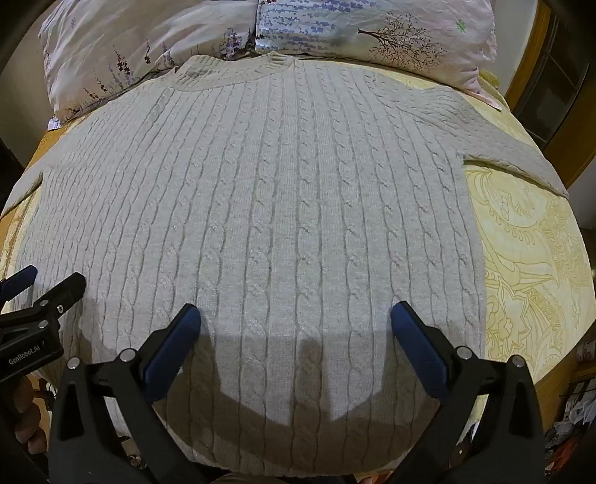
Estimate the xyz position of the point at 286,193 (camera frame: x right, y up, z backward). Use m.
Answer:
(-0.006, 0.030, -0.132)

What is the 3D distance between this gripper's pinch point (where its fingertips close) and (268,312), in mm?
31

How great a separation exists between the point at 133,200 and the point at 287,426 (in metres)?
0.171

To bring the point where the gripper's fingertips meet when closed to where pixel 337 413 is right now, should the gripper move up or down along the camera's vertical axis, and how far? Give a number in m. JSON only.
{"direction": "down", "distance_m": 0.040}

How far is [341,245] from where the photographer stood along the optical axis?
118mm

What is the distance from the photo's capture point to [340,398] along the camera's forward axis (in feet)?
0.276

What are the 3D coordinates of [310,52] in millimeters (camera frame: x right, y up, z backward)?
(19, 275, -243)

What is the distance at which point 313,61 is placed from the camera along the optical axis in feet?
0.761

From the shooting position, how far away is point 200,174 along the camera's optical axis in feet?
0.465

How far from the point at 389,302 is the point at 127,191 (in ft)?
0.633

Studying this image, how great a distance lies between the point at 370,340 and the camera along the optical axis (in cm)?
9.6

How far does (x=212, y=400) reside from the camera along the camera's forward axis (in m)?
0.083

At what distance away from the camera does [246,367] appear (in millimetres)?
91

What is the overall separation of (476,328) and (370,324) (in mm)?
66

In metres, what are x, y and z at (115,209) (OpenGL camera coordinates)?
(-0.137, 0.026, -0.131)

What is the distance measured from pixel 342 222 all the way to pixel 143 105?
0.930 feet

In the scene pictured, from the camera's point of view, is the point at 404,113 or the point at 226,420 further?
the point at 404,113

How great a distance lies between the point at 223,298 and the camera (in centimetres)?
10.6

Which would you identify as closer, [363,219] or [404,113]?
[363,219]

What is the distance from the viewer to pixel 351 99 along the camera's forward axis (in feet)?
0.610

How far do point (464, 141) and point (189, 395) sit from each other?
0.300 metres

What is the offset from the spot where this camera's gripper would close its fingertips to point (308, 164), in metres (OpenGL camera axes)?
(0.006, 0.089, -0.015)

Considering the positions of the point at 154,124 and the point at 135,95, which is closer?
the point at 154,124

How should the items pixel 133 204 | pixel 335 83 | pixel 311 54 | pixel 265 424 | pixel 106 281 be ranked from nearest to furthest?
1. pixel 265 424
2. pixel 106 281
3. pixel 133 204
4. pixel 335 83
5. pixel 311 54

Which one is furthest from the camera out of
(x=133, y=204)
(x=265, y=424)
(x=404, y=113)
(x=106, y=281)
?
(x=404, y=113)

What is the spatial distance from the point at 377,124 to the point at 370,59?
197 millimetres

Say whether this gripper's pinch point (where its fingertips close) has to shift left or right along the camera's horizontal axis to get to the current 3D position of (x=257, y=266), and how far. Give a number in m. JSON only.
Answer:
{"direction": "left", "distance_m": 0.021}
